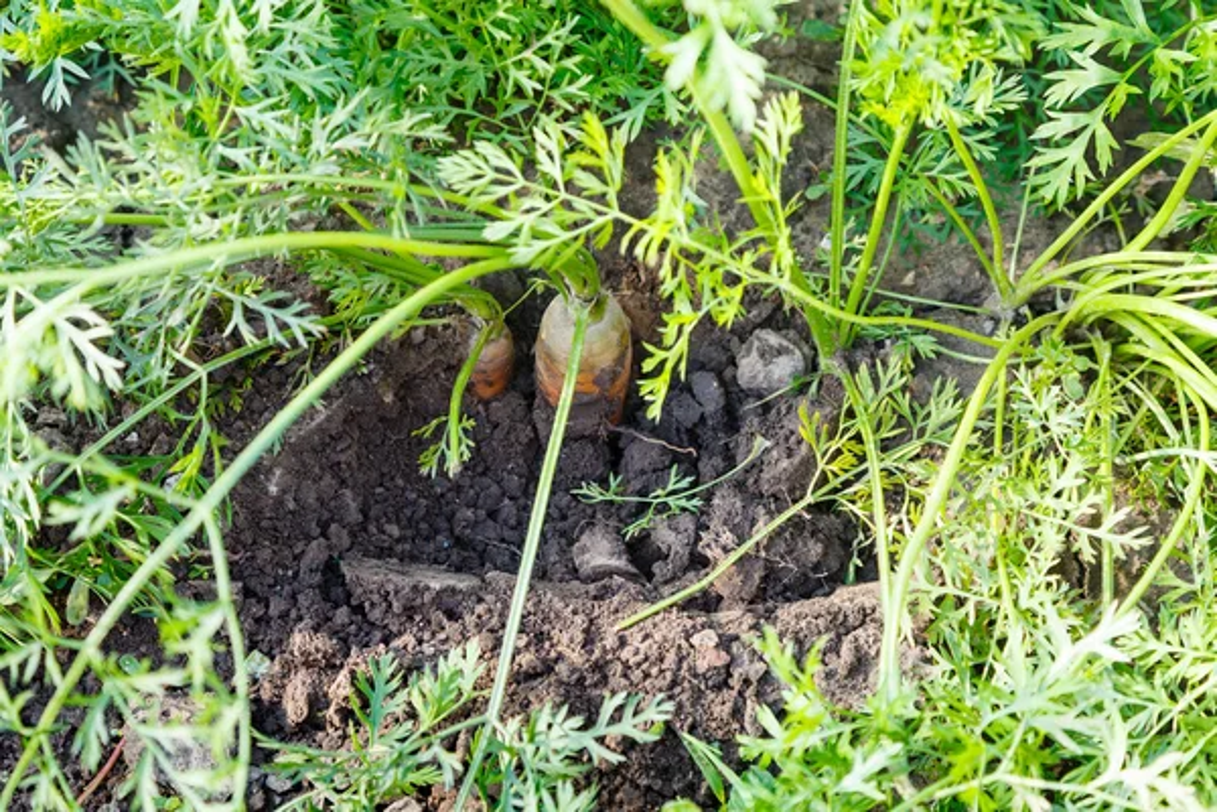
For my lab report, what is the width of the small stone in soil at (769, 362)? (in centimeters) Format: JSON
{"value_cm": 2.4}
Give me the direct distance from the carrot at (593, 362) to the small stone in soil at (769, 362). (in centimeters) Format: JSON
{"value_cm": 7.0}
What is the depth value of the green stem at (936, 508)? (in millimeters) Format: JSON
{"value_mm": 592}
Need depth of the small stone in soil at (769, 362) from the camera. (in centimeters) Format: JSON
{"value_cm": 71.9}
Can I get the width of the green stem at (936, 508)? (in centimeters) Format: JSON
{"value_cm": 0.5}
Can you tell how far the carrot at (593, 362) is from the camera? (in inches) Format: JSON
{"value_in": 27.7}
